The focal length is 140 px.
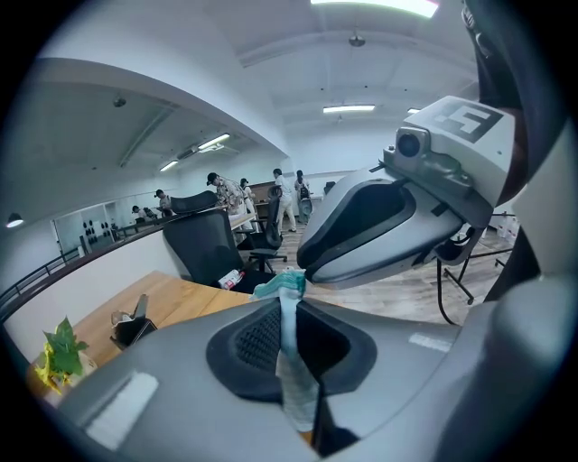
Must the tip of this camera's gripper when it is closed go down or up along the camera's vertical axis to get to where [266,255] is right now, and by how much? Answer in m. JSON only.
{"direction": "down", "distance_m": 0.143}

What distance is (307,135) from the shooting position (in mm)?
3670

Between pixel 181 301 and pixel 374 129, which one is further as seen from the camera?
pixel 374 129

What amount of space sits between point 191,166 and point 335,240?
21.457 feet

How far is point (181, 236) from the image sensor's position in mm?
760

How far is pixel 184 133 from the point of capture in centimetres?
298.8

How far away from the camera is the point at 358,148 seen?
3.52 metres

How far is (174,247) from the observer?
71.1cm

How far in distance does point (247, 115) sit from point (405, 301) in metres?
3.23

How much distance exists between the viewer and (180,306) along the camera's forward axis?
0.37 m

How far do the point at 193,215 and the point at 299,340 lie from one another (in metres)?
1.07

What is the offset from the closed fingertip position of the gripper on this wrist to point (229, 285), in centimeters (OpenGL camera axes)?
(-45.2, -36.2, -82.2)

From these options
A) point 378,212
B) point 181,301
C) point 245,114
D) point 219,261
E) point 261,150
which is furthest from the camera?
point 261,150

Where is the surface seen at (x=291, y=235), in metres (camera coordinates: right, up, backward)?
(0.049, -0.134, -3.220)

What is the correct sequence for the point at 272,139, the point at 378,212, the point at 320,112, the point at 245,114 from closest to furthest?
the point at 378,212
the point at 245,114
the point at 272,139
the point at 320,112

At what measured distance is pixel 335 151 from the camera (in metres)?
3.69

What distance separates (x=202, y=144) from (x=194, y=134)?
20.87 inches

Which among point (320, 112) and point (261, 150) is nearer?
point (320, 112)

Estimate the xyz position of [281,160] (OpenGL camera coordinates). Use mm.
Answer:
(-252, 2263, -4085)

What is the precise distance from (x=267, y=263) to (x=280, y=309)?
1868mm

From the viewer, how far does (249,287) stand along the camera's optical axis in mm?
943

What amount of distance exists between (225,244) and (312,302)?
1106 mm

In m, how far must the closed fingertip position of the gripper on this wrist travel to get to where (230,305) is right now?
0.39

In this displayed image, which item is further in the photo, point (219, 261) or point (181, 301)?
point (219, 261)

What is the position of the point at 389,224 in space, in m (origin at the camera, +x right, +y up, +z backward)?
(0.059, 0.004, -0.069)

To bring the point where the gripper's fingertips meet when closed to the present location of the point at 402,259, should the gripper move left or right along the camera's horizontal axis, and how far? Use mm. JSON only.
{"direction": "right", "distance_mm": 52}

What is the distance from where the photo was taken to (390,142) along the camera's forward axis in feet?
10.48
